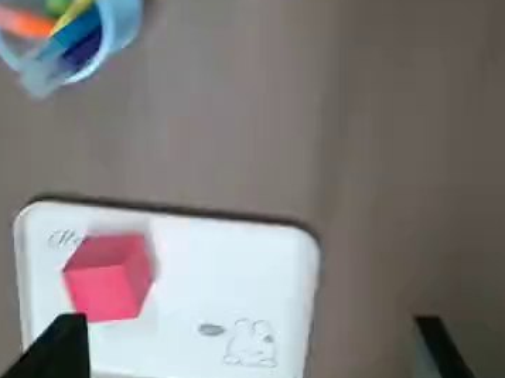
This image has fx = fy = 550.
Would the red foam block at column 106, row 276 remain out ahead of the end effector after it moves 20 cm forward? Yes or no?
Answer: Yes.
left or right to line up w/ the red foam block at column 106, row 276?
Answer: Left.
